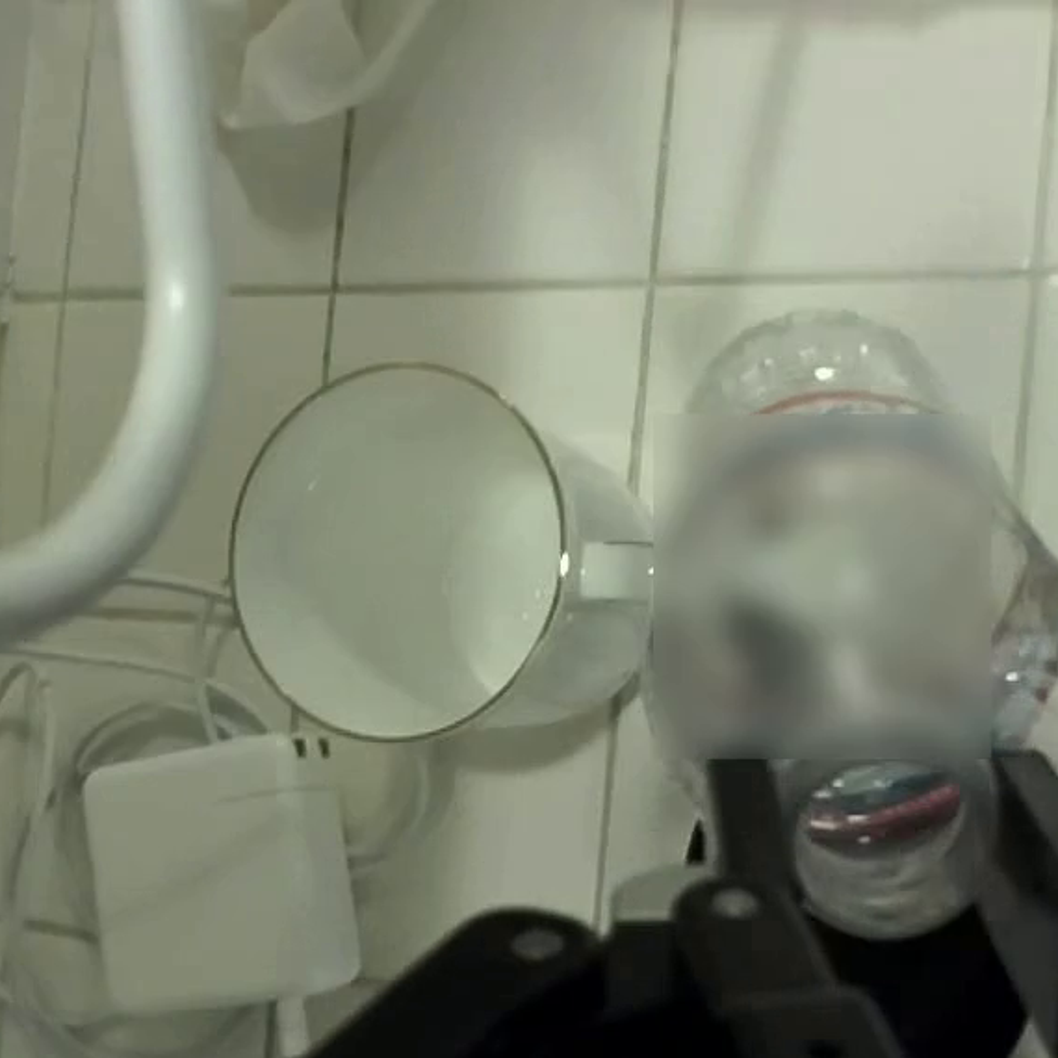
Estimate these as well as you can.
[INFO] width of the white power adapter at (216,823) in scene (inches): 3.1
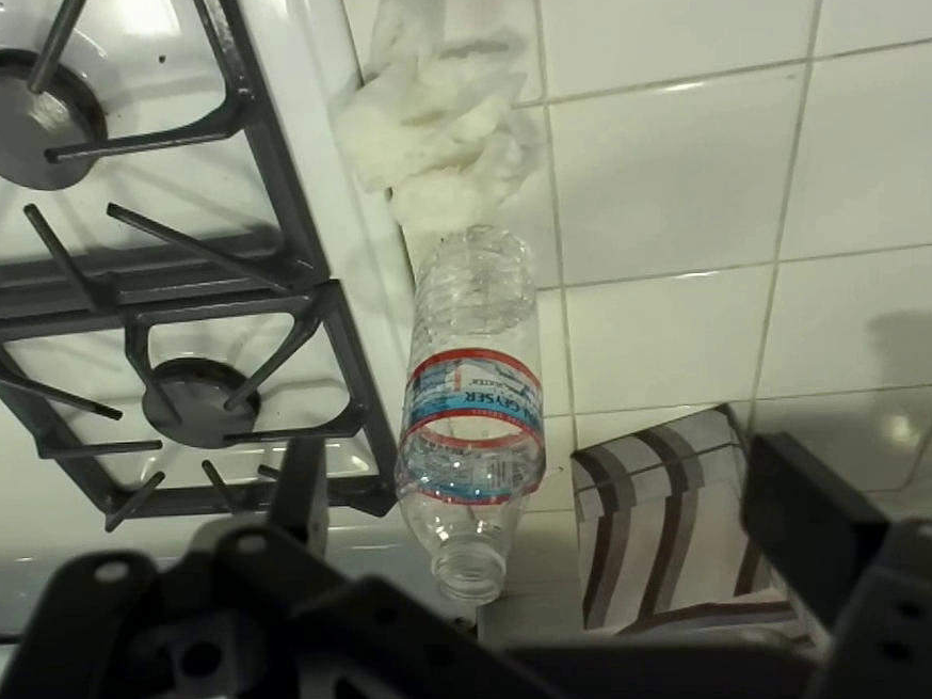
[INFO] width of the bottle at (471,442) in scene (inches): 2.3
